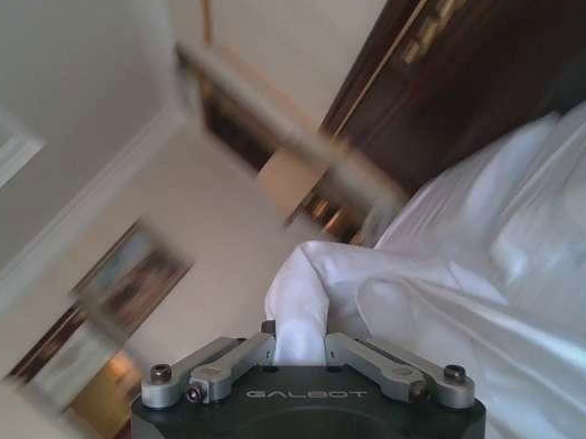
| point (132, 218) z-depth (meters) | 3.846 |
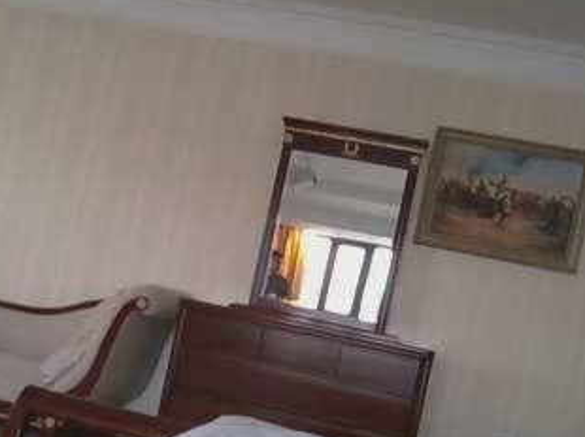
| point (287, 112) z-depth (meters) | 3.747 |
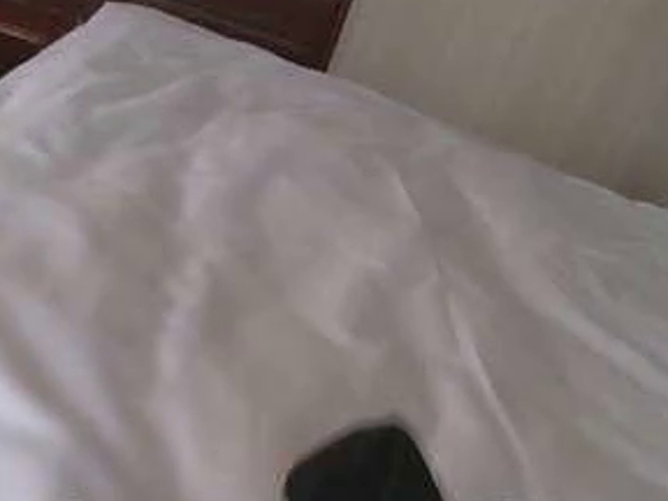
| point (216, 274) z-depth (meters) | 0.585 |
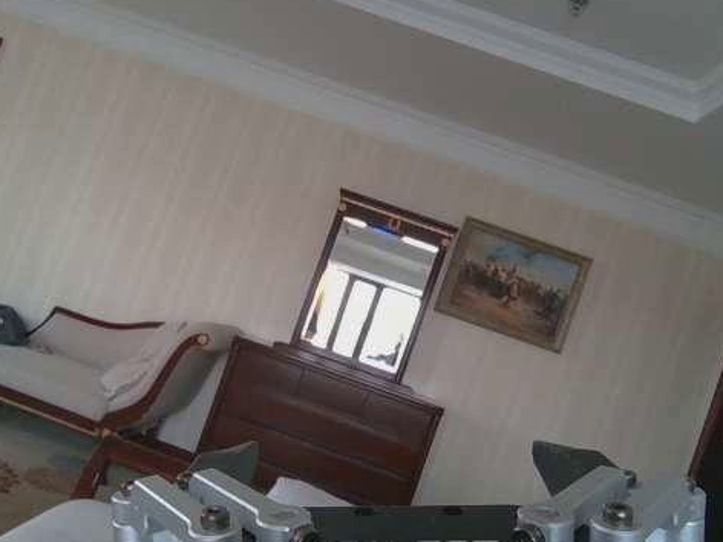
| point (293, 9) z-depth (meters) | 2.905 |
